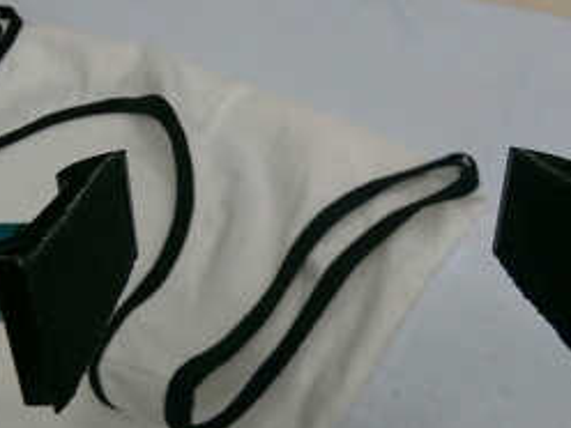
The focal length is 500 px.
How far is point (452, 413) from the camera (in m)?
0.179
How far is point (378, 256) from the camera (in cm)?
22.1
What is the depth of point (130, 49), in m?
0.337
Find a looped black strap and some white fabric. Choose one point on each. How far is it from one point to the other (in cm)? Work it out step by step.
Looped black strap: at (201, 367), depth ≈ 19.7 cm
White fabric: at (282, 157), depth ≈ 26.3 cm
Offset in the image plane ≈ 9.2 cm
Depth offset = 26.3 − 19.7 = 6.6 cm
Distance = √(offset in the image plane² + depth offset²) = √(9.2² + 6.6²) = 11.3 cm
